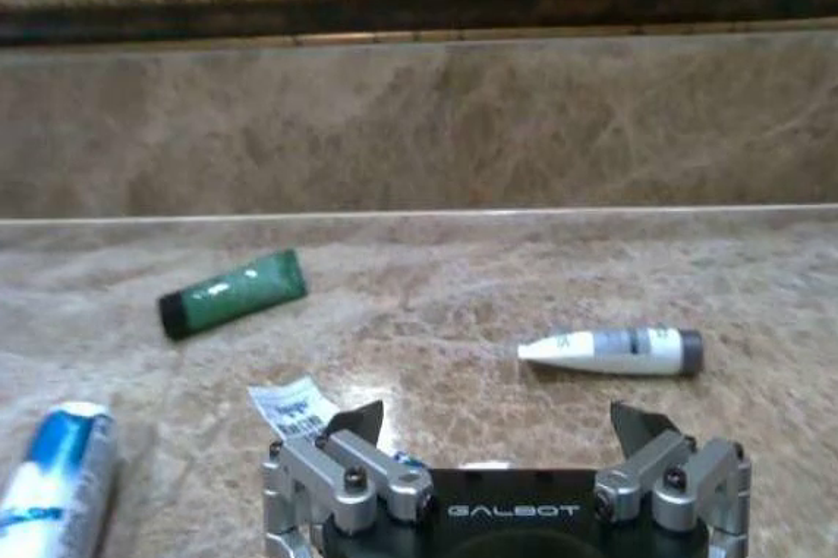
How far apart are the small white stick and the dark green block in real space, point to point?
A. 0.03 m
B. 0.07 m
C. 0.27 m
D. 0.14 m
-> C.
The marble backsplash or the dark green block, which one's closer?
A. the marble backsplash
B. the dark green block
-> B.
Work out how long the small white stick is.
A. 0.05 m
B. 0.04 m
C. 0.08 m
D. 0.11 m
-> D.
